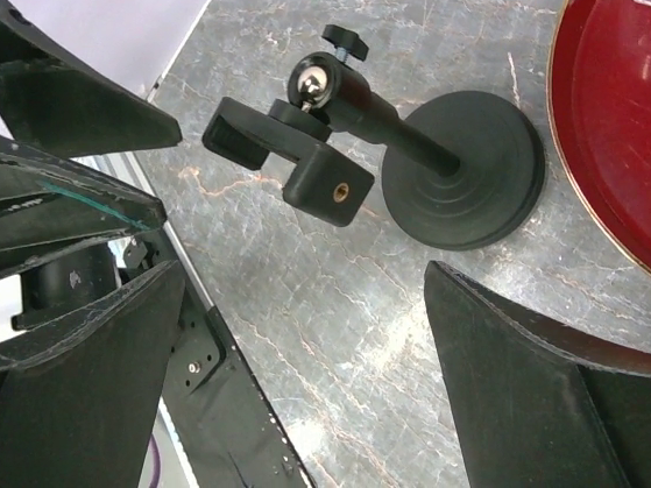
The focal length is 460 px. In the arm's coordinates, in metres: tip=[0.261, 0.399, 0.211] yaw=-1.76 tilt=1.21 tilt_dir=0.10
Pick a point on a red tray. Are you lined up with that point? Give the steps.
Red tray: at (615, 83)
Spot straight below the gripper: (480, 296)
Offset right in the image ~ 0.094 m
Offset up in the image ~ 0.121 m
Image right, in the arm's axes = (cos(yaw), sin(yaw)) = (cos(-1.76), sin(-1.76)) = (-0.188, -0.982)
Image up, in the arm's axes = (-sin(yaw), cos(yaw)) = (0.982, -0.188)
Move = offset right * image right + offset up * image up = 0.094 * (-0.188, -0.982) + 0.121 * (0.982, -0.188) = (0.101, -0.115) m
Goal = tip + move = (0.261, 0.399) + (0.101, -0.115) = (0.362, 0.284) m
Length of the move = sqrt(0.101**2 + (-0.115)**2) = 0.153 m
Lined up (within 0.02 m)? 0.153 >= 0.02, so no
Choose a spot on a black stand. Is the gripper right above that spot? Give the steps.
Black stand: at (462, 172)
Spot straight below the gripper: (480, 296)
Offset right in the image ~ 0.002 m
Offset up in the image ~ 0.081 m
Image right, in the arm's axes = (cos(yaw), sin(yaw)) = (cos(-1.76), sin(-1.76)) = (-0.188, -0.982)
Image up, in the arm's axes = (-sin(yaw), cos(yaw)) = (0.982, -0.188)
Move = offset right * image right + offset up * image up = 0.002 * (-0.188, -0.982) + 0.081 * (0.982, -0.188) = (0.079, -0.017) m
Goal = tip + move = (0.261, 0.399) + (0.079, -0.017) = (0.340, 0.382) m
Length of the move = sqrt(0.079**2 + (-0.017)**2) = 0.081 m
Lined up (within 0.02 m)? 0.081 >= 0.02, so no
